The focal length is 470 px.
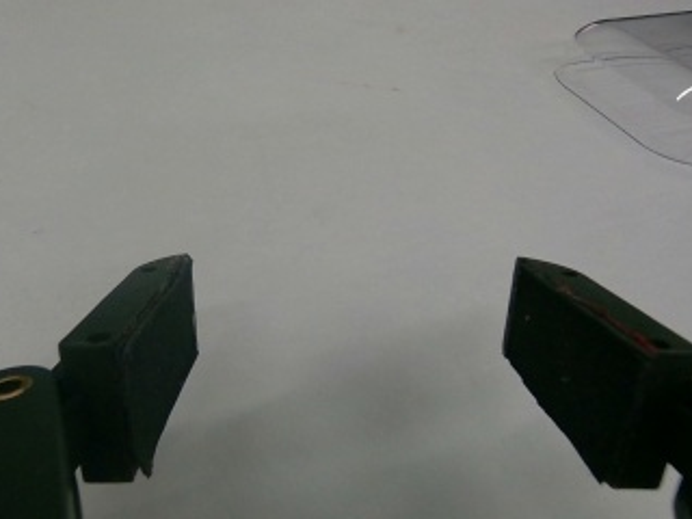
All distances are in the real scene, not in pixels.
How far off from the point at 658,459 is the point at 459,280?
0.408 ft

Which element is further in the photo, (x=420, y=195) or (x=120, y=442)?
(x=420, y=195)

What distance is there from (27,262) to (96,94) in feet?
0.442

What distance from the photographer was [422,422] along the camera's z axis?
156mm

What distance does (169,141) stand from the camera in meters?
0.234

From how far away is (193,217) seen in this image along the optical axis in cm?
20.1

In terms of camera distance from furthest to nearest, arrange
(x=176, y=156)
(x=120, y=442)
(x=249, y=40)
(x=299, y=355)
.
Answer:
(x=249, y=40) → (x=176, y=156) → (x=299, y=355) → (x=120, y=442)

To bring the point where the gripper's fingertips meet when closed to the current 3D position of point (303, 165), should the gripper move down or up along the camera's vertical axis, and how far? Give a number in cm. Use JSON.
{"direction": "up", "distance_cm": 5.4}

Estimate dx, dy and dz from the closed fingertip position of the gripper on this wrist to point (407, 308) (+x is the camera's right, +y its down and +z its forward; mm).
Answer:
(23, 13, 73)

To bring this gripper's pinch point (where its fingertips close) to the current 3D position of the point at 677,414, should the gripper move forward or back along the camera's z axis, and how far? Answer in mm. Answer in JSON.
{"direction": "back", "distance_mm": 41}

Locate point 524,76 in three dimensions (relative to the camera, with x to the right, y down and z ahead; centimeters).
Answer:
(11.7, -12.1, 32.1)

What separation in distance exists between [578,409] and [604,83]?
313 millimetres

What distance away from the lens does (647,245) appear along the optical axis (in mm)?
224

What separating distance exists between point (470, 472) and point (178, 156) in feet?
0.611

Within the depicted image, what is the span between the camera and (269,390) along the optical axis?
6.14 inches

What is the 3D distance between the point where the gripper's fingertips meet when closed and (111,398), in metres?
0.061

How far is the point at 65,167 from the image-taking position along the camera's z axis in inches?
8.21

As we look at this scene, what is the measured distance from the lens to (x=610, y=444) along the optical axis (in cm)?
7.7

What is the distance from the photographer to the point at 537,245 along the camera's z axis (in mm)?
216

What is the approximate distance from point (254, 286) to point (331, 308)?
32 mm

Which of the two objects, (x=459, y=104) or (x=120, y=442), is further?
(x=459, y=104)

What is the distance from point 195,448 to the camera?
5.48 inches

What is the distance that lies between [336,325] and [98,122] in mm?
171

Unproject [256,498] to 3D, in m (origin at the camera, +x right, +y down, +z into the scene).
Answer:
(-0.026, 0.070, 0.134)

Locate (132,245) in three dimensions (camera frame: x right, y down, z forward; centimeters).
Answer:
(-8.7, -0.6, 18.4)

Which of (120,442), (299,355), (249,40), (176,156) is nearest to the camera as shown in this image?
(120,442)
